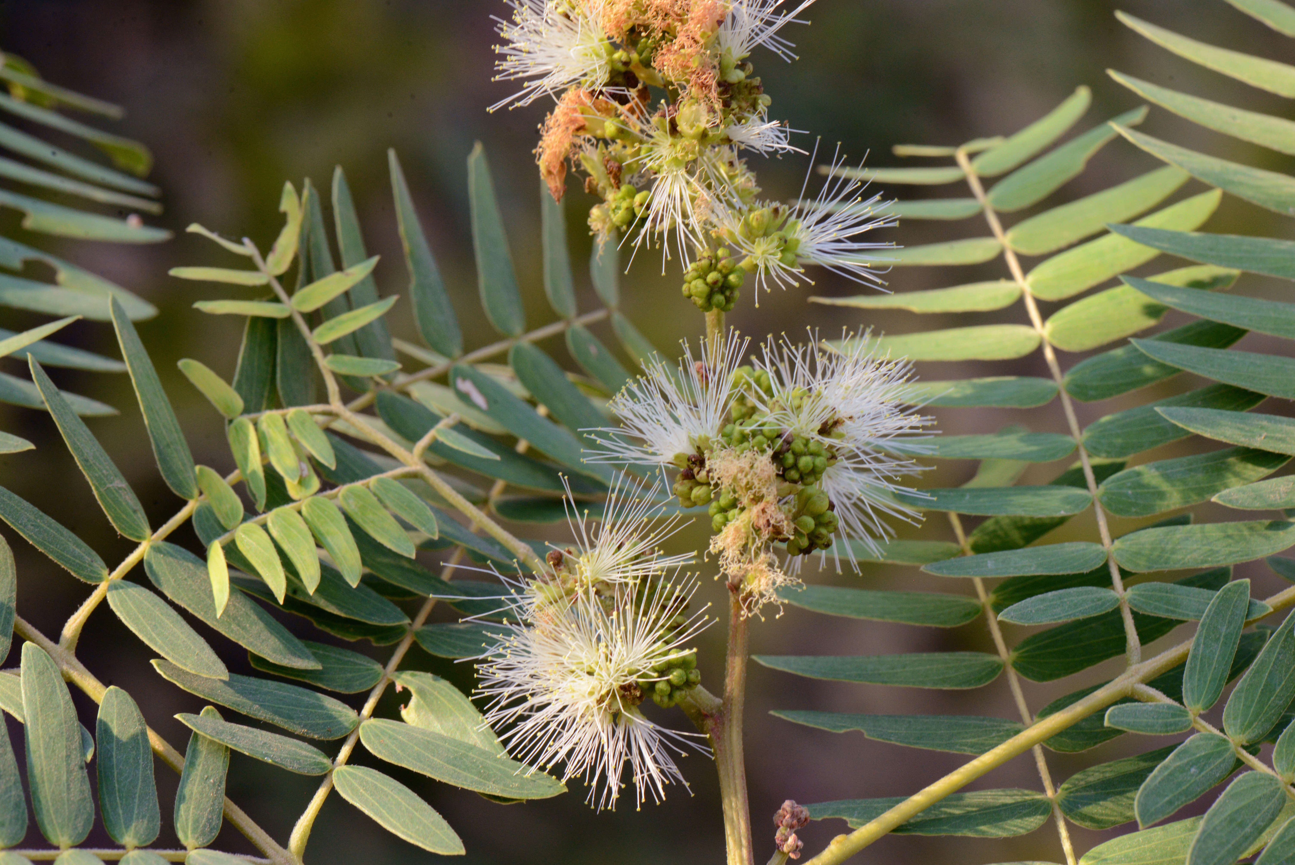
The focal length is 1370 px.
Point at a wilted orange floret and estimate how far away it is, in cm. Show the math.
Pixel: (561, 137)
Endpoints: (553, 199), (577, 89)
Size in pixels = √((577 - 553)² + (199 - 89)²) = 113 px
Physical size ≈ 1.2 cm
Depth = focal length × physical size / size in pixels = 1370 × 1.2 / 113 = 14.5 cm
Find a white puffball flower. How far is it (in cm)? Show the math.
Pixel: (592, 684)
Endpoints: (587, 800), (613, 588)
Size in pixels = √((613 - 587)² + (800 - 588)²) = 214 px
Physical size ≈ 2.3 cm
Depth = focal length × physical size / size in pixels = 1370 × 2.3 / 214 = 14.7 cm
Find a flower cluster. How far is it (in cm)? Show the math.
Pixel: (775, 448)
Endpoints: (598, 433), (917, 466)
Size in pixels = √((917 - 598)² + (466 - 433)²) = 321 px
Physical size ≈ 3.4 cm
Depth = focal length × physical size / size in pixels = 1370 × 3.4 / 321 = 14.5 cm
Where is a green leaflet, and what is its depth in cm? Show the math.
Pixel: (913, 728)
Endpoints: (771, 712), (1024, 728)
Size in pixels = √((1024 - 771)² + (728 - 712)²) = 254 px
Physical size ≈ 2.9 cm
Depth = focal length × physical size / size in pixels = 1370 × 2.9 / 254 = 15.6 cm
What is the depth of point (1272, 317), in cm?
15.8
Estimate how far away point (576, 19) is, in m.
0.15
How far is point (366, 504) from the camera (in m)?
0.15
